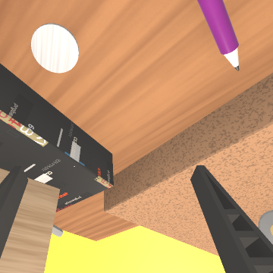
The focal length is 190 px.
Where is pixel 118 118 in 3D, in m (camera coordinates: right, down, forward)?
(-0.013, -0.012, 0.129)

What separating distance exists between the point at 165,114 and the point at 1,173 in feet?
0.362

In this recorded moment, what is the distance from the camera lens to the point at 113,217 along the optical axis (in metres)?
0.236

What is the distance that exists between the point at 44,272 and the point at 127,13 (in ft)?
1.789

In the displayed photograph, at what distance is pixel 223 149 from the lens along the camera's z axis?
0.383ft

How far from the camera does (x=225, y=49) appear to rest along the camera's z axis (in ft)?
0.327

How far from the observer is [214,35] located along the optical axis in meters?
0.096

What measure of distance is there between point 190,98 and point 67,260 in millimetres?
398

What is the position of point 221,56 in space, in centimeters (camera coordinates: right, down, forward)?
(4.4, -4.3, 11.0)

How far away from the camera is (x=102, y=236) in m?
0.275

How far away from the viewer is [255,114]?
11.5cm

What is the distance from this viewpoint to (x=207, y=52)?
10.7 centimetres

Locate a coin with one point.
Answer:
[55,48]

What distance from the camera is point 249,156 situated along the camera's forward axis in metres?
0.124

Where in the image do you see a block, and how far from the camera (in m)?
(24, 230), 0.093 m
